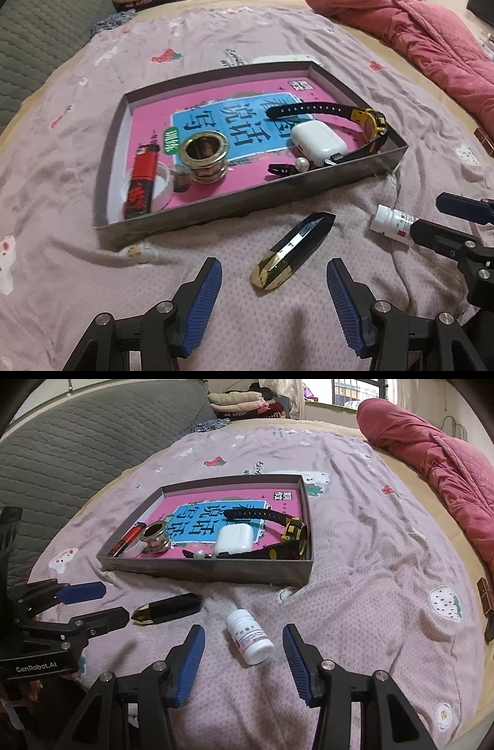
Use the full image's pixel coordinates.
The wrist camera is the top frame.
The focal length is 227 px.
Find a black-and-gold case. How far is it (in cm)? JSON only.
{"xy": [293, 251], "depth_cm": 16.4}
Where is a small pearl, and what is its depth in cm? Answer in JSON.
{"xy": [302, 164], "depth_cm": 19.0}
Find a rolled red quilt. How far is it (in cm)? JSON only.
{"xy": [426, 36], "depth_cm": 51.5}
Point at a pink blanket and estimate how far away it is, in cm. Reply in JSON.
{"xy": [96, 263], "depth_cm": 13.9}
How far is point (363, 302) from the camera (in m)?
0.08
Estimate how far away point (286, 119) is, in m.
0.26
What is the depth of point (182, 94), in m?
0.28
